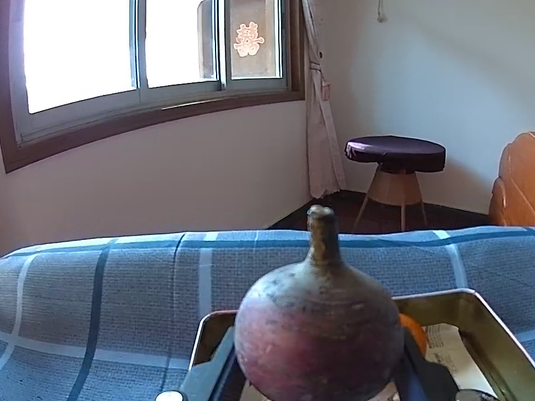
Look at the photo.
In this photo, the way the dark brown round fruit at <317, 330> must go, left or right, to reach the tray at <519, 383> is right.
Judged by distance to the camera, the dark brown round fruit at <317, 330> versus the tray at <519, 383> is closer.
